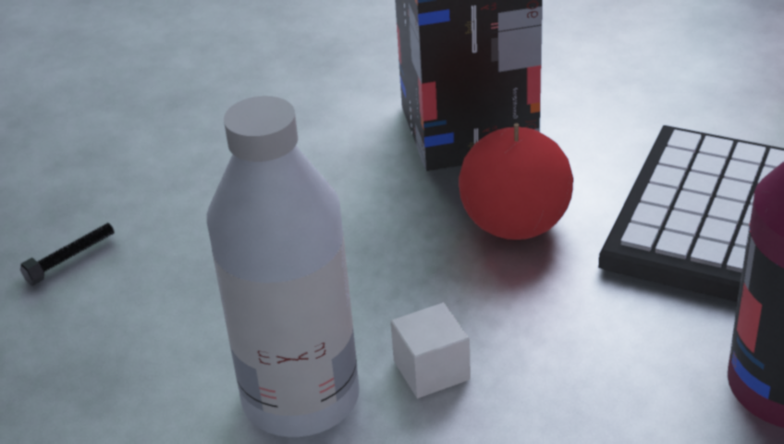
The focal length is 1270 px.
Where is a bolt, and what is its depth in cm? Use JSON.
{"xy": [72, 249], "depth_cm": 72.3}
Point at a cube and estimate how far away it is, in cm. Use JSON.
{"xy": [431, 350], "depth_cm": 61.3}
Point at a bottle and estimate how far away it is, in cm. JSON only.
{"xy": [282, 276], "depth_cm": 55.0}
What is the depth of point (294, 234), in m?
0.542
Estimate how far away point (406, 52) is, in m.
0.771
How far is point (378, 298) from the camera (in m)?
0.688
